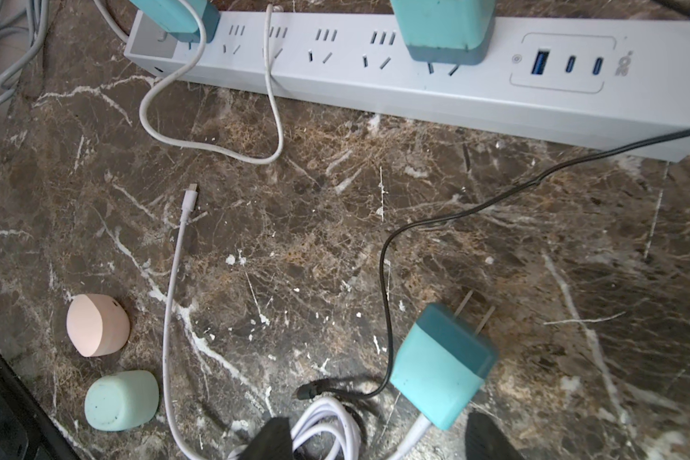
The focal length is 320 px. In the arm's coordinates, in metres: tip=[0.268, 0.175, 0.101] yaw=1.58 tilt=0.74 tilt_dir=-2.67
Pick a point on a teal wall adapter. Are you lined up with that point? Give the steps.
Teal wall adapter: pixel (442, 368)
Going straight down, the gripper lands at: (429, 387)
Gap right in the image ≈ 0.007 m
Gap up in the image ≈ 0.009 m
Image right, in the arm's axes = (cos(yaw), sin(yaw)) = (cos(1.58), sin(1.58)) = (-0.009, 1.000)
Image up, in the arm's axes = (-sin(yaw), cos(yaw)) = (-1.000, -0.009)
Move = gap right × image right + gap up × image up = 0.007 × (-0.009, 1.000) + 0.009 × (-1.000, -0.009) = (-0.009, 0.007) m
Target = tip + move = (0.268, 0.175) + (-0.009, 0.007) = (0.259, 0.182) m
Distance to move = √((-0.009)² + 0.007²) = 0.011 m
Lined up (within 0.02 m)? 0.011 < 0.02, so yes
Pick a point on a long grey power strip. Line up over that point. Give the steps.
Long grey power strip: pixel (417, 78)
Going straight down, the gripper lands at: (429, 387)
Gap right in the image ≈ -0.002 m
Gap up in the image ≈ 0.152 m
Image right, in the arm's axes = (cos(yaw), sin(yaw)) = (cos(1.58), sin(1.58)) = (-0.009, 1.000)
Image up, in the arm's axes = (-sin(yaw), cos(yaw)) = (-1.000, -0.009)
Move = gap right × image right + gap up × image up = -0.002 × (-0.009, 1.000) + 0.152 × (-1.000, -0.009) = (-0.152, -0.003) m
Target = tip + move = (0.268, 0.175) + (-0.152, -0.003) = (0.116, 0.172) m
Distance to move = √((-0.152)² + (-0.003)²) = 0.152 m
Lined up before the move (within 0.02 m)? 0.152 ≥ 0.02, so no
